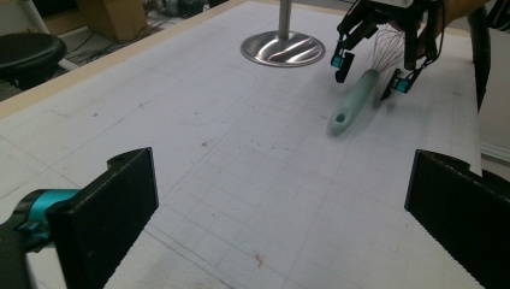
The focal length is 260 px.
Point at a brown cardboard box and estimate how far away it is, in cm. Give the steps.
Location: (116, 19)
Edge pixels: (86, 20), (146, 20)
Apparent size = 146 − 86 = 60 px
Physical size ≈ 45.1 cm
Distance from the camera = focal length × physical size / apparent size = 260 × 45.1 / 60 = 195.4 cm
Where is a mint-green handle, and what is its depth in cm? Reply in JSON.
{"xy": [348, 110], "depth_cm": 29.8}
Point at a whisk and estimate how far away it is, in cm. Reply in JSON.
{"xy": [389, 46], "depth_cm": 47.7}
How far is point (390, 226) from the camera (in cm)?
21.4
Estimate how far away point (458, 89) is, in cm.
37.0
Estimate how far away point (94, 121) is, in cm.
31.6
